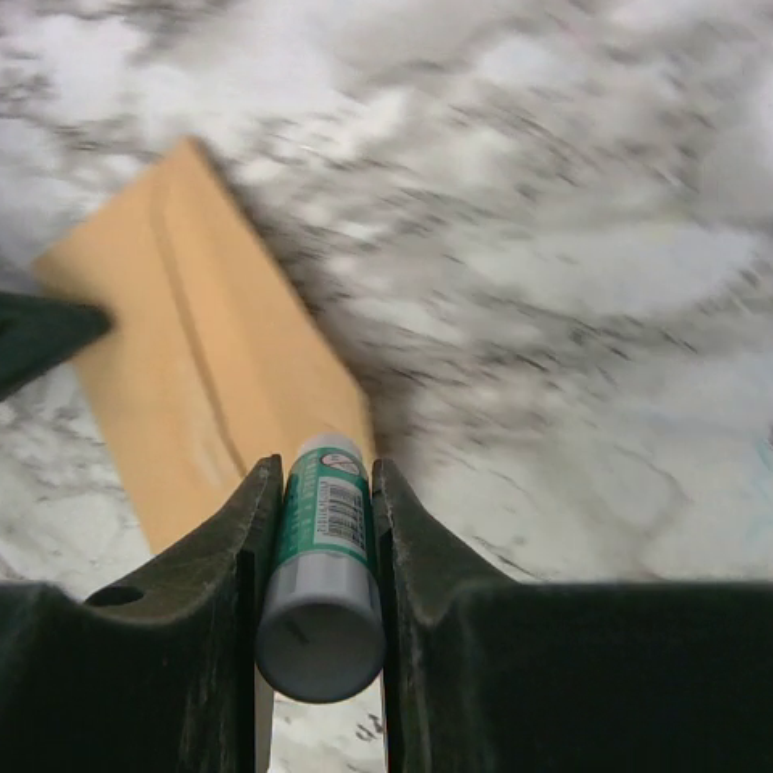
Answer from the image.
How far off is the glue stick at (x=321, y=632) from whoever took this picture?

About 94 millimeters.

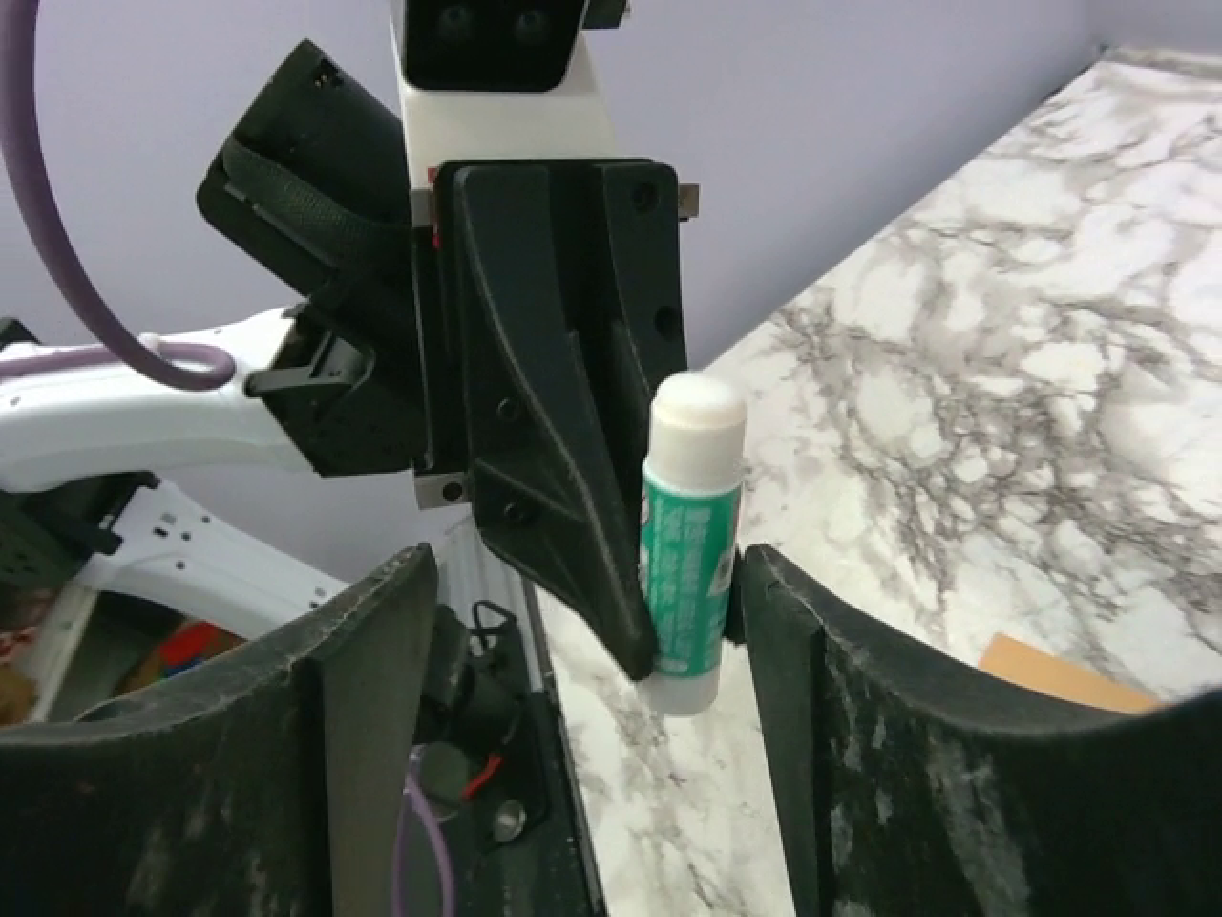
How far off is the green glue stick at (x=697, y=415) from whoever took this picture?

About 130 millimeters.

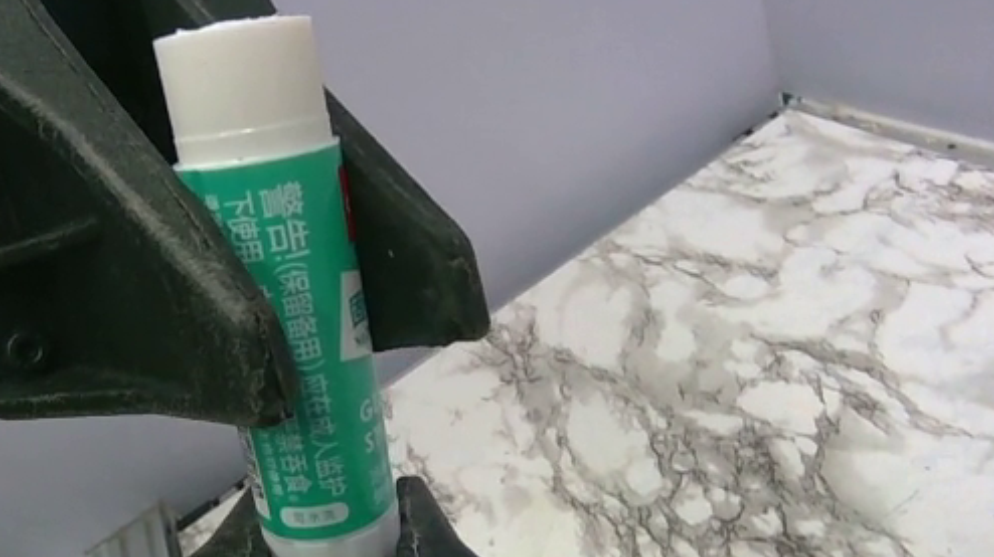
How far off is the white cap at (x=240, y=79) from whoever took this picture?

About 84 millimeters.

